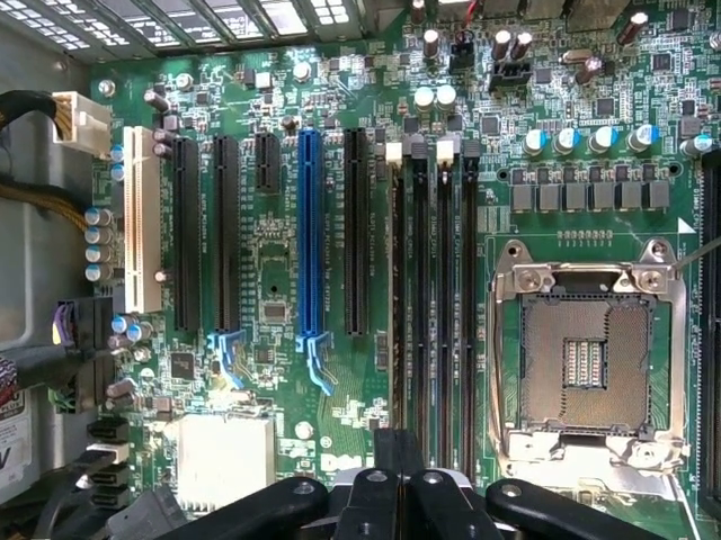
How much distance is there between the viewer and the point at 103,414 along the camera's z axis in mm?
223

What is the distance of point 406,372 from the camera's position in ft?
0.643

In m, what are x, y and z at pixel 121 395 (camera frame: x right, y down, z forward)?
(-0.116, 0.059, 0.214)

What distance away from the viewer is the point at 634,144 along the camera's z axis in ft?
0.579

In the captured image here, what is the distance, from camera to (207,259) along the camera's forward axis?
21.2 cm

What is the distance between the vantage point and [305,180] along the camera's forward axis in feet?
0.637

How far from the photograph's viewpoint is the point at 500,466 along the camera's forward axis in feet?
0.623

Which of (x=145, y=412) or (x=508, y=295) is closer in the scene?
(x=508, y=295)

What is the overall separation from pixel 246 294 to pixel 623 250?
6.55 inches

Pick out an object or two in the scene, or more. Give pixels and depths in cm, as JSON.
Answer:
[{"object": "motherboard", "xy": [282, 281], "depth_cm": 20.7}, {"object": "empty processor socket", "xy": [586, 360], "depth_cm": 18.5}]

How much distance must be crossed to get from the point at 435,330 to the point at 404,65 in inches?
4.63

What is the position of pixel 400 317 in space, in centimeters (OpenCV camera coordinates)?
(1.8, 1.9, 19.6)

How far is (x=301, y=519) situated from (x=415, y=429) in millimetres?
117

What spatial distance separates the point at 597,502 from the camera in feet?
0.609

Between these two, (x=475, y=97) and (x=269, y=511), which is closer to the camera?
(x=269, y=511)

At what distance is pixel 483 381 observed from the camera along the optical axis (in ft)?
0.627

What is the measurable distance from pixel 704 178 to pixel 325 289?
0.163 m

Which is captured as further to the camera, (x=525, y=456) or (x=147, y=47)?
(x=147, y=47)
